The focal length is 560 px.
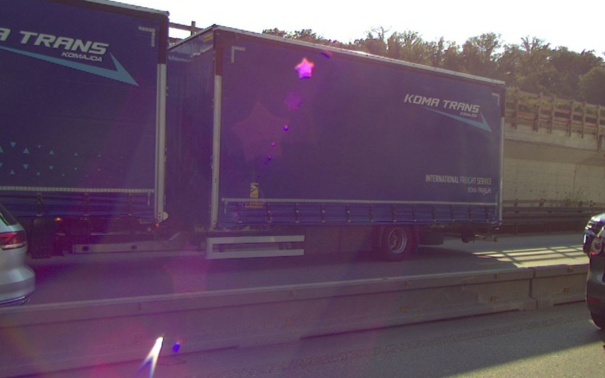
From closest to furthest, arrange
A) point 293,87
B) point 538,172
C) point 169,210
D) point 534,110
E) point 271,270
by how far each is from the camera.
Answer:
1. point 169,210
2. point 271,270
3. point 293,87
4. point 534,110
5. point 538,172

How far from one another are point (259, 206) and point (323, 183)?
1.42 m

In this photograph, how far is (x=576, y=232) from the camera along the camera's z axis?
5.57 metres

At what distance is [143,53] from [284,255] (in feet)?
14.4

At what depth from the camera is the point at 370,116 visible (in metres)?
11.3

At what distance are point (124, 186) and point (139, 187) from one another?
0.25 meters

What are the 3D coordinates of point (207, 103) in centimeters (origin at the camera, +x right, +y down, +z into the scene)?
(-162, -140, 950)

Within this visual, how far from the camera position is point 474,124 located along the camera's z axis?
43.3ft

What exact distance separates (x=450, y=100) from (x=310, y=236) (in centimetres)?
468

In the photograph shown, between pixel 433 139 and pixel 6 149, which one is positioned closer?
pixel 6 149

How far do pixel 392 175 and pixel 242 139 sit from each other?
12.0 ft

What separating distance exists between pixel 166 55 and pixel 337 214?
14.1 ft

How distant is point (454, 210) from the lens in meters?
12.9

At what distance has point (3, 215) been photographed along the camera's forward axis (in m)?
4.72

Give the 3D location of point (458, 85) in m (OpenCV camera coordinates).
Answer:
(3.45, -2.21, 12.87)

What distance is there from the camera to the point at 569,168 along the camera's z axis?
30834 mm

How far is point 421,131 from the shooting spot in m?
12.1

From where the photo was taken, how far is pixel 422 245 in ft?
44.7

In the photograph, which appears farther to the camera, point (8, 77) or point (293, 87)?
point (293, 87)

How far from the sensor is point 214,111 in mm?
9308

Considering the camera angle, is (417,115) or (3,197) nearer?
(3,197)

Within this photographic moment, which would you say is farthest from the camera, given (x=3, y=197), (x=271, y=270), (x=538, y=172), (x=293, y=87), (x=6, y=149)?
(x=538, y=172)

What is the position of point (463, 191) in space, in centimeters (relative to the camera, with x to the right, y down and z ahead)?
(360, 5, 1308)
